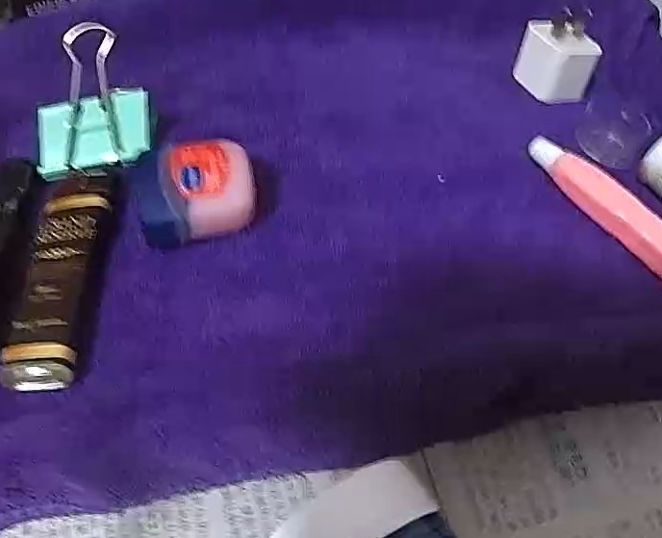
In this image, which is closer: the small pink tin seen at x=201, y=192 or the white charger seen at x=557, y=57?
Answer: It's the small pink tin.
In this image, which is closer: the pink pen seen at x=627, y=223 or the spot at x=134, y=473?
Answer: It's the spot at x=134, y=473.
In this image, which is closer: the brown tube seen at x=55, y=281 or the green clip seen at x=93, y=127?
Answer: It's the brown tube.
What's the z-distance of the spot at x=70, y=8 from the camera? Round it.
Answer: 23 cm or so.
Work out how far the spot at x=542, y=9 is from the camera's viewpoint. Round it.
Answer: Roughly 26 cm from the viewpoint.
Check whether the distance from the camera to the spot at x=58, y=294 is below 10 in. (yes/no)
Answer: Yes
